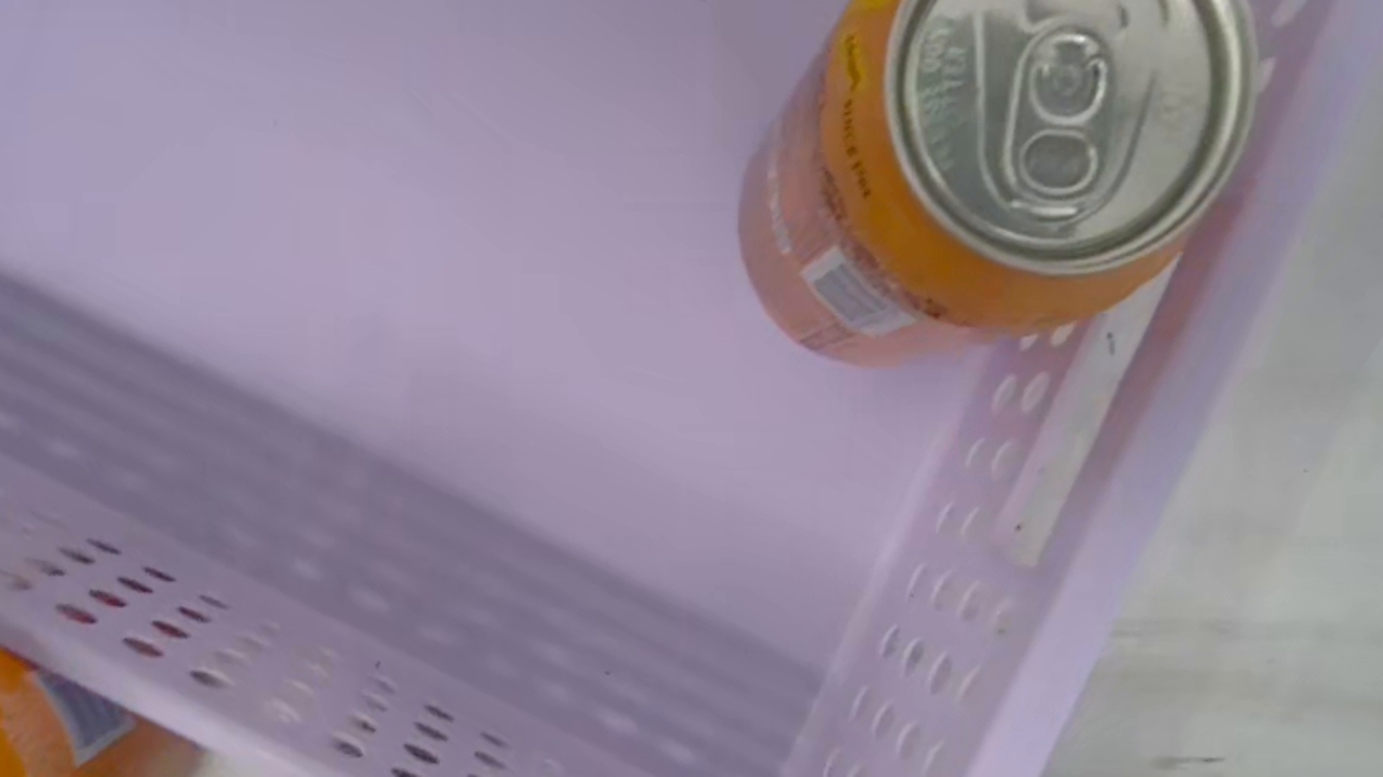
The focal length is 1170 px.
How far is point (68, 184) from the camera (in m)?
0.29
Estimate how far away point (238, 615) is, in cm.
27.3
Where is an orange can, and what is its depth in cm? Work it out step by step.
Position in the image: (1001, 149)
Endpoints: (834, 29), (1181, 244)
Size in pixels = √((1181 - 834)² + (244 - 29)²) = 408 px
True size ≈ 6.1 cm
Distance = focal length × true size / size in pixels = 1170 × 6.1 / 408 = 17.5 cm
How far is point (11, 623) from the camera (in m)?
0.22
